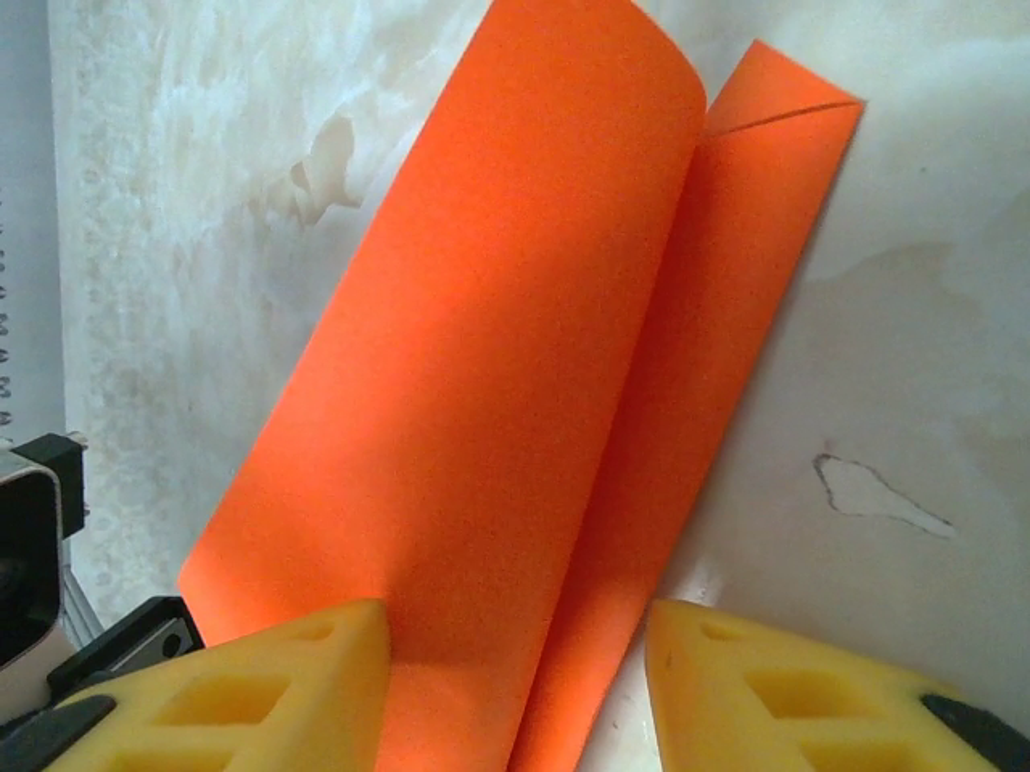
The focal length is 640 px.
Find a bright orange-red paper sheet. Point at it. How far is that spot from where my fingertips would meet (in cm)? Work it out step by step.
Where the fingertips would meet: at (519, 632), depth ≈ 9.3 cm
Bright orange-red paper sheet: at (485, 451), depth ≈ 9.2 cm
Ahead = object depth - fingertip depth = 9.2 - 9.3 = -0.1 cm
Right of the fingertips ≈ -0.5 cm
Down from the fingertips ≈ -2.7 cm
Straight-line distance = √(ahead² + right² + down²) = √((-0.1)² + (-0.5)² + (-2.7)²) = 2.7 cm
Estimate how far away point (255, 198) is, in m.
0.218
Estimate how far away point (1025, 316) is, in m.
0.066
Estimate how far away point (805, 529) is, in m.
0.085
